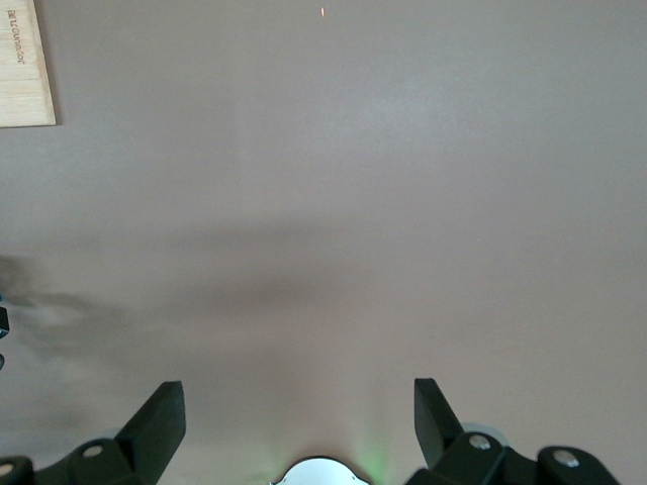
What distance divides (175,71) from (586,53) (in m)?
0.604

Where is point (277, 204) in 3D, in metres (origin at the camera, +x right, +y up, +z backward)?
(-0.077, 0.062, -0.619)

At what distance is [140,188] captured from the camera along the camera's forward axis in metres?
0.619

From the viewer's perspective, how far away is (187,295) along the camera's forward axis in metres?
0.653

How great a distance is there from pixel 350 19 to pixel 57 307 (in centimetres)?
66.6

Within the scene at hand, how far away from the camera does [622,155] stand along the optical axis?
588mm

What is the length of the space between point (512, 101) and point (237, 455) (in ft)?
2.486

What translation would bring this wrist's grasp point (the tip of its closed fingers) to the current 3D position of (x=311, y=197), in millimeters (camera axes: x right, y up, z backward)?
(-11, 133, -451)

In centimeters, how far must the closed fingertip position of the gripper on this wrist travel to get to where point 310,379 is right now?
54.5

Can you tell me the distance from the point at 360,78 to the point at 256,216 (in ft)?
0.863

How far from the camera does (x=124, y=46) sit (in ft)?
1.894

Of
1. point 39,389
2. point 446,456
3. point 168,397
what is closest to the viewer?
point 446,456

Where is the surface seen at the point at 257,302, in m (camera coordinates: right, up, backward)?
(-0.115, -0.098, -0.653)

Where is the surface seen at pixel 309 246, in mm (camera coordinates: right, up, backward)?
(-26, -3, -631)

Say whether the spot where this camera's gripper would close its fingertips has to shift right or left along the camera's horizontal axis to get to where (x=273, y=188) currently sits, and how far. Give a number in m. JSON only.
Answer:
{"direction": "left", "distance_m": 0.072}

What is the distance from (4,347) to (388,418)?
0.688 meters

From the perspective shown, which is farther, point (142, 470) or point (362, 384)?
point (362, 384)

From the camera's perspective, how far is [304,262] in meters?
0.637

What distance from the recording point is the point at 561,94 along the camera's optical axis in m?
0.574

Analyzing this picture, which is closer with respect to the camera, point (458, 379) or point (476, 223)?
point (476, 223)

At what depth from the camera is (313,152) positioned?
23.65 inches

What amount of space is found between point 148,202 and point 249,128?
0.202 m

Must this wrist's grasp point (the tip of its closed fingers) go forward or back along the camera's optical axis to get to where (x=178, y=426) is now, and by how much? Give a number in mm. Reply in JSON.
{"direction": "back", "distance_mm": 20}

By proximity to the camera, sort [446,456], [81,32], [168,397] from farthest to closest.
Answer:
[81,32]
[168,397]
[446,456]

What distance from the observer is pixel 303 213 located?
0.621 meters

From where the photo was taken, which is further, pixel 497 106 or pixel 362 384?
pixel 362 384

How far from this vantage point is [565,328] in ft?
2.121
